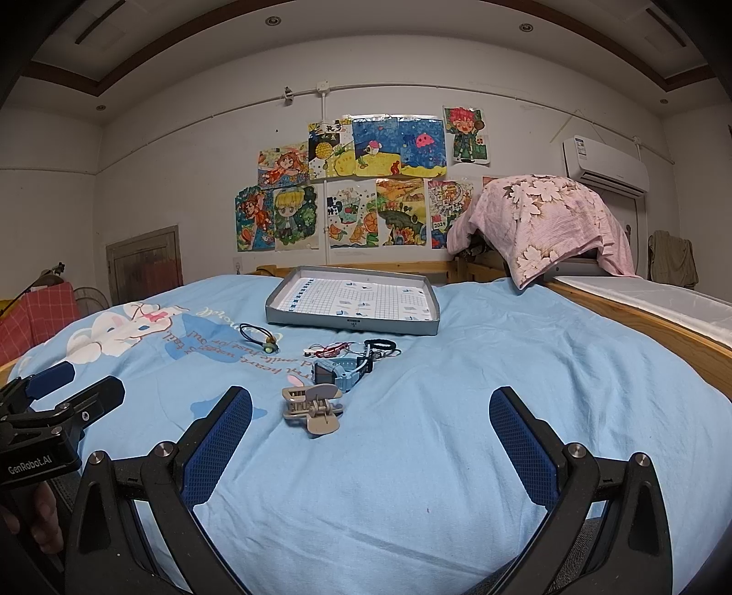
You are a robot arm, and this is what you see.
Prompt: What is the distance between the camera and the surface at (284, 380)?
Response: 34 centimetres

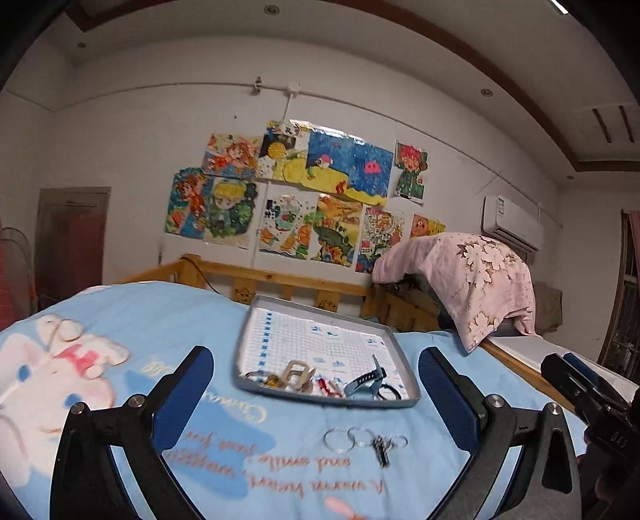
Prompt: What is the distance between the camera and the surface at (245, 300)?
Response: 128 centimetres

